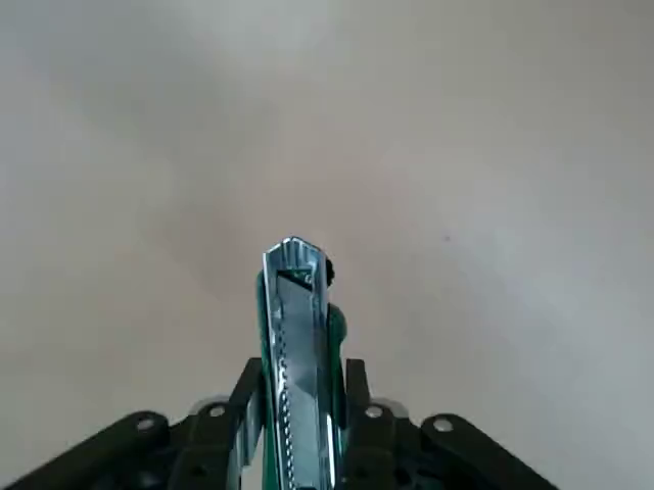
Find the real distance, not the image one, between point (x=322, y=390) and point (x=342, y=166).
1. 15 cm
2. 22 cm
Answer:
2
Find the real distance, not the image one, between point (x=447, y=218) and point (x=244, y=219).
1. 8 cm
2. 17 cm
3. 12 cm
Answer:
2
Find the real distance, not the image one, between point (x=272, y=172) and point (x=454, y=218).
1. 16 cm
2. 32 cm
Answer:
1
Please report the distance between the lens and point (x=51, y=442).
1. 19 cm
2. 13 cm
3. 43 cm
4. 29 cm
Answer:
3
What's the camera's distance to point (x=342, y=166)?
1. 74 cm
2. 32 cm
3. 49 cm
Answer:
2
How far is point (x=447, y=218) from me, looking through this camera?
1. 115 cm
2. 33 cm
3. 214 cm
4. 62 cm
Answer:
2
